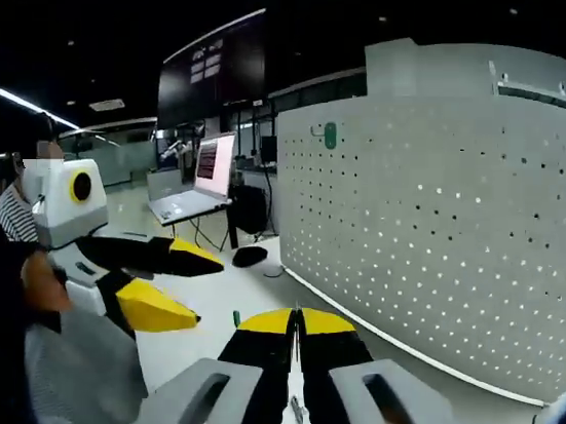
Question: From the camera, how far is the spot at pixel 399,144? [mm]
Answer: approximately 236 mm

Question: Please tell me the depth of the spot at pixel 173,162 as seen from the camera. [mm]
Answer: approximately 4125 mm

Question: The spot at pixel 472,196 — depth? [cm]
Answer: approximately 16.8 cm

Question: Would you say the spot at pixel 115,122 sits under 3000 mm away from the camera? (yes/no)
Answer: no

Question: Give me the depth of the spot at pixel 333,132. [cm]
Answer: approximately 32.4 cm

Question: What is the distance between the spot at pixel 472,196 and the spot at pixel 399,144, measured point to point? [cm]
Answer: approximately 11.3 cm

